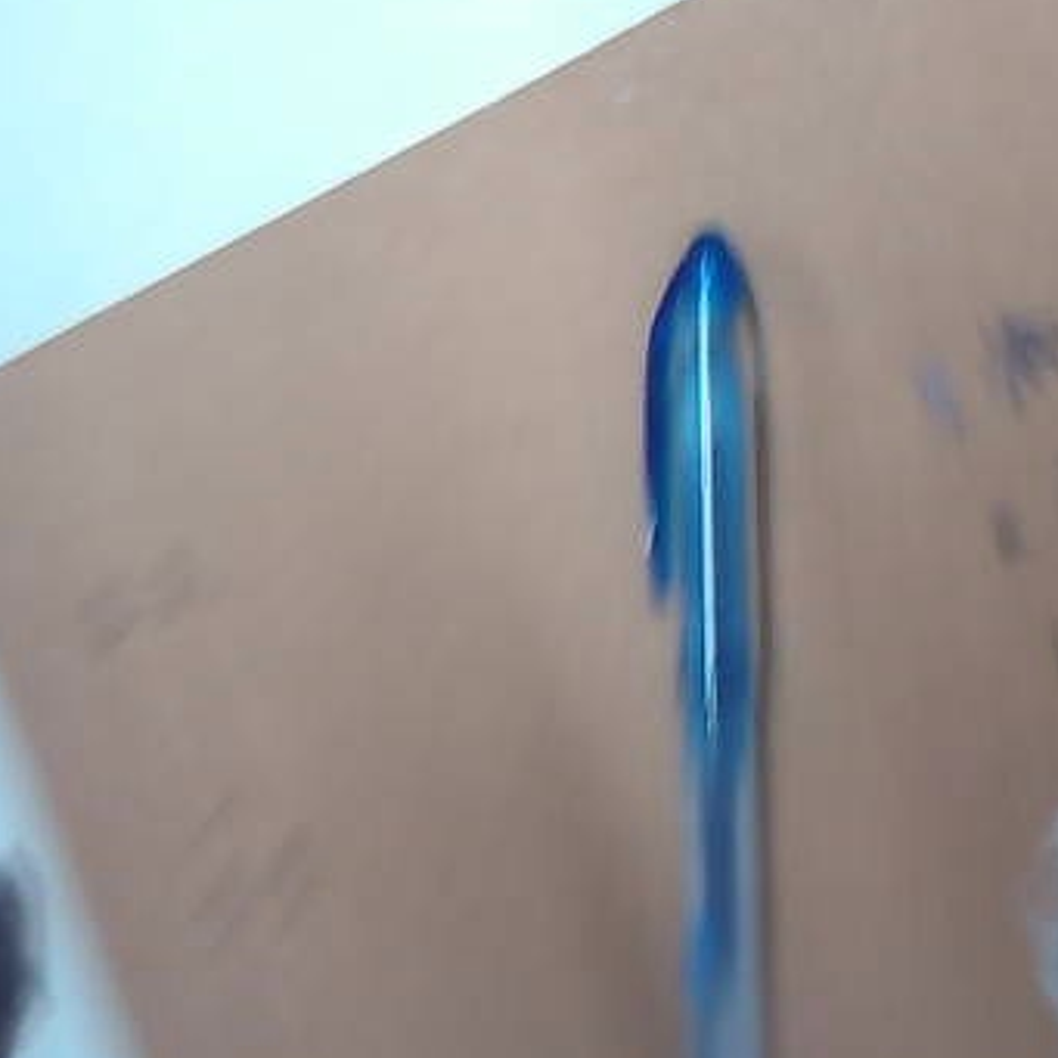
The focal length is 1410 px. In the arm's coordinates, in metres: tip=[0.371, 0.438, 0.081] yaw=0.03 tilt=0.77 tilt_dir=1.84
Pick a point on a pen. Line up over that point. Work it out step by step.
Pen: pixel (705, 628)
Spot straight below the gripper: (757, 760)
Offset right in the image ≈ -0.006 m
Offset up in the image ≈ 0.018 m
Image right, in the arm's axes = (cos(yaw), sin(yaw)) = (cos(0.03), sin(0.03)) = (1.000, 0.030)
Image up, in the arm's axes = (-sin(yaw), cos(yaw)) = (-0.030, 1.000)
Move = offset right × image right + offset up × image up = -0.006 × (1.000, 0.030) + 0.018 × (-0.030, 1.000) = (-0.007, 0.018) m
New position = tip + move = (0.371, 0.438) + (-0.007, 0.018) = (0.364, 0.456) m
Distance to move = √((-0.007)² + 0.018²) = 0.019 m
Lined up already (within 0.02 m)? 0.019 < 0.02, so yes
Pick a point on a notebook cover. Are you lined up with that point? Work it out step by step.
Notebook cover: pixel (352, 538)
Spot straight below the gripper: (757, 760)
Offset right in the image ≈ -0.066 m
Offset up in the image ≈ 0.030 m
Image right, in the arm's axes = (cos(yaw), sin(yaw)) = (cos(0.03), sin(0.03)) = (1.000, 0.030)
Image up, in the arm's axes = (-sin(yaw), cos(yaw)) = (-0.030, 1.000)
Move = offset right × image right + offset up × image up = -0.066 × (1.000, 0.030) + 0.030 × (-0.030, 1.000) = (-0.067, 0.028) m
New position = tip + move = (0.371, 0.438) + (-0.067, 0.028) = (0.304, 0.466) m
Distance to move = √((-0.067)² + 0.028²) = 0.073 m
Lined up (within 0.02 m)? 0.073 ≥ 0.02, so no
